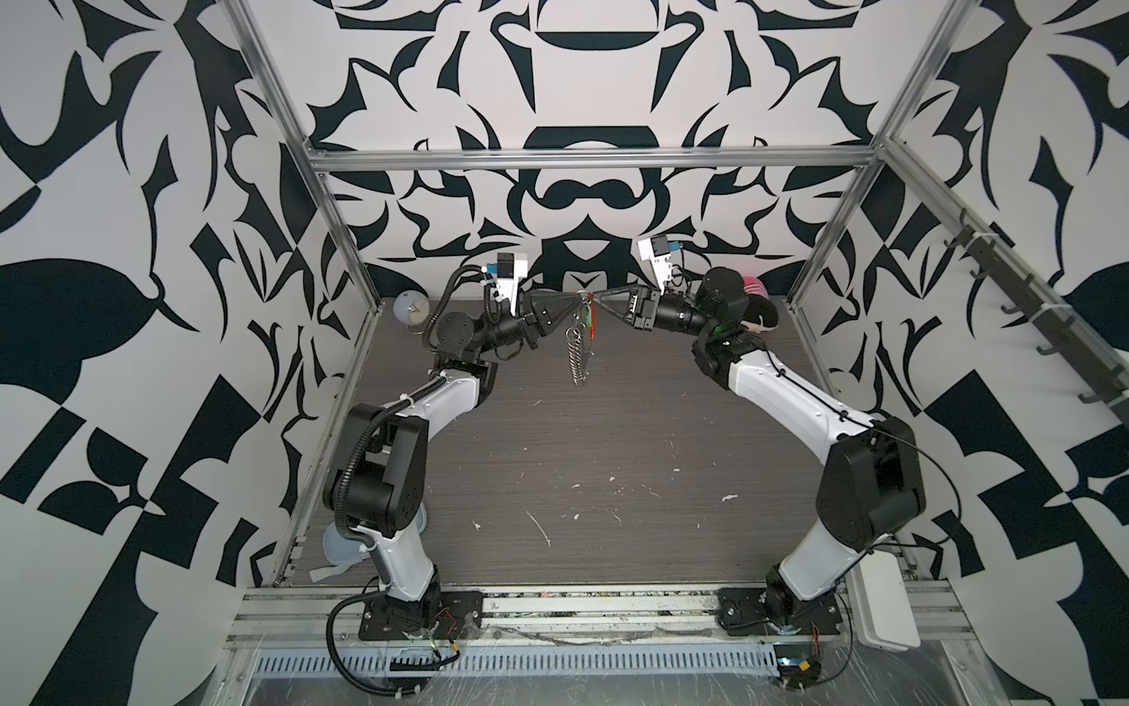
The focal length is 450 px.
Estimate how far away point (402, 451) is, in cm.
49.2
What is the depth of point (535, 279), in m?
1.246
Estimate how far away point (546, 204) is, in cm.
107.0
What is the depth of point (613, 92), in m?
0.876
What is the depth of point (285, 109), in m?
0.867
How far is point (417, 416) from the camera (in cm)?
52.9
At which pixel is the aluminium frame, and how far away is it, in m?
(326, 159), 0.951 m
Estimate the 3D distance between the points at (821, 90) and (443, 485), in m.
1.090
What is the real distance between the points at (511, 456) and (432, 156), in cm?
66.8
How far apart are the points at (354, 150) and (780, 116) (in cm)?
89.3
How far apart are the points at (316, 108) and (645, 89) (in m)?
0.657
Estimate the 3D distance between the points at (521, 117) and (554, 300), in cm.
44.7
